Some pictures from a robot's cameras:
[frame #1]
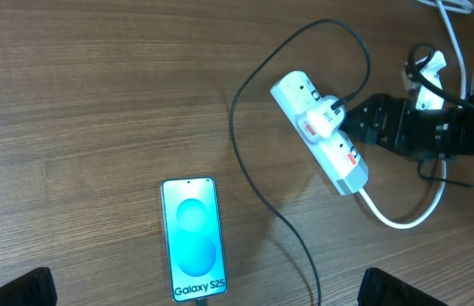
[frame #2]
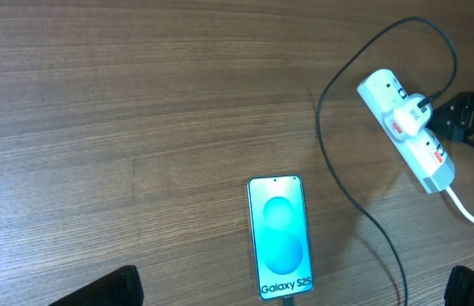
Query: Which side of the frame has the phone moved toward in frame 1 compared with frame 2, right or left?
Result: left
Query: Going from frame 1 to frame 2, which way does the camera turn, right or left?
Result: left
